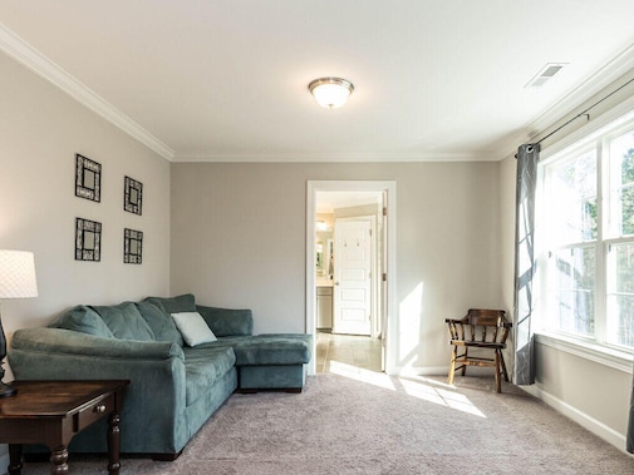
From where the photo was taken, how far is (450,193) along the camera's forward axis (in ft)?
16.5

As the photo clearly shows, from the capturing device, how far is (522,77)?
3073 millimetres

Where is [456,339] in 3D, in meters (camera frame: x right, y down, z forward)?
(1.47, 1.07, 4.55)

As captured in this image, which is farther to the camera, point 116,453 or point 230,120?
point 230,120

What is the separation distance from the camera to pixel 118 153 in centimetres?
405

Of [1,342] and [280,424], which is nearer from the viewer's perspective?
[1,342]

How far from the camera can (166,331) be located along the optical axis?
3.95 m

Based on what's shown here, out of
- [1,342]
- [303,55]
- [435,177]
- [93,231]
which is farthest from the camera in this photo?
[435,177]

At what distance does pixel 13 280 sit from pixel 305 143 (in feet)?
10.0

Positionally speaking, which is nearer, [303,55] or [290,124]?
[303,55]

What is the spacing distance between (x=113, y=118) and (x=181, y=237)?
163cm

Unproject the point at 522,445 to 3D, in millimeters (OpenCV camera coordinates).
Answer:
(1371, 1387, 2829)

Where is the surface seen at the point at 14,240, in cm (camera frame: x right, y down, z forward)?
(-182, 2, 278)

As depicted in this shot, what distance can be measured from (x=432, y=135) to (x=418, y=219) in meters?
1.02

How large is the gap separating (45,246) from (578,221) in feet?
13.0

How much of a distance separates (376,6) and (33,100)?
2224mm

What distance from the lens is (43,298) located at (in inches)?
118

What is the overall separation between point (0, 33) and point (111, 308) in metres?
1.88

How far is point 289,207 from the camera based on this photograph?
16.8ft

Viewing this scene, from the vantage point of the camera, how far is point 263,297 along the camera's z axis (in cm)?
506

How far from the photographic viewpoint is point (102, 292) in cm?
373

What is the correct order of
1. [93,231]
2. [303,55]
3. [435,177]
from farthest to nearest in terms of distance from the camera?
[435,177], [93,231], [303,55]

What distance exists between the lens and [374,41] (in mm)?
2658
